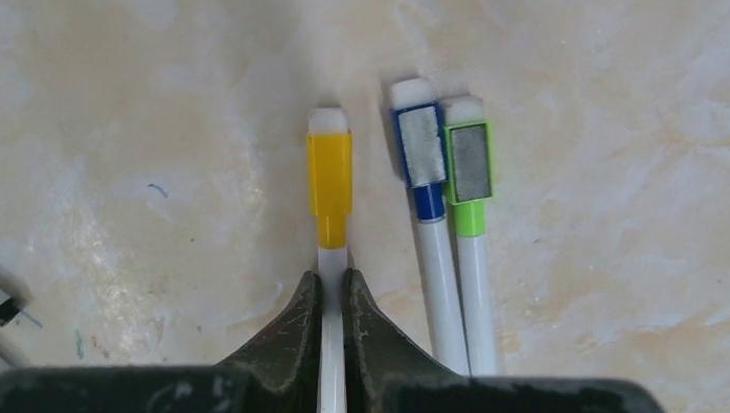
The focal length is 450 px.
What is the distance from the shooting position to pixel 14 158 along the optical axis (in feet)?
0.438

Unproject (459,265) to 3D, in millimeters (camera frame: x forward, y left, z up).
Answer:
(147, -30, -19)

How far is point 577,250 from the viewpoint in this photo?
0.511ft

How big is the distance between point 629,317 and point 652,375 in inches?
1.12

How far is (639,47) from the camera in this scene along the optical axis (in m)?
0.140

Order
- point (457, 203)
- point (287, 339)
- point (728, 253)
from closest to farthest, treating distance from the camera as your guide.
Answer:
point (287, 339) → point (457, 203) → point (728, 253)

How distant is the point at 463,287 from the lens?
0.149 m

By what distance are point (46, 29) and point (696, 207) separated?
8.28 inches

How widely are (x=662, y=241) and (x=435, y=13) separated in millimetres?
109

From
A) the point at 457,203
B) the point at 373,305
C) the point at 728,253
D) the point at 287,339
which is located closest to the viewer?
the point at 287,339

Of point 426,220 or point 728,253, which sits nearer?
point 426,220

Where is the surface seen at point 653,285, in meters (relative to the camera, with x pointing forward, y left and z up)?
(0.161, -0.102, -0.028)

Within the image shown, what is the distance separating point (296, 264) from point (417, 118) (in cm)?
6.1

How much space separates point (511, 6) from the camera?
0.134 m

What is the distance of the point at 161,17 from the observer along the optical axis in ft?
0.416

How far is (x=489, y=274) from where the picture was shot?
0.156 meters

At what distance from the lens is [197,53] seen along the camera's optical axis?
130mm

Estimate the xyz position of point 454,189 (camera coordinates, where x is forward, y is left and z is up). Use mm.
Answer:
(135, -26, 5)

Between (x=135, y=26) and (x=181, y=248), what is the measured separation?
0.068m

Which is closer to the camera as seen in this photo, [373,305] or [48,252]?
[373,305]

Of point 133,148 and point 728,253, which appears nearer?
point 133,148

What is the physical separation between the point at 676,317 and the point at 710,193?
4.6 cm

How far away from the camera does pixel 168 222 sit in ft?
0.467
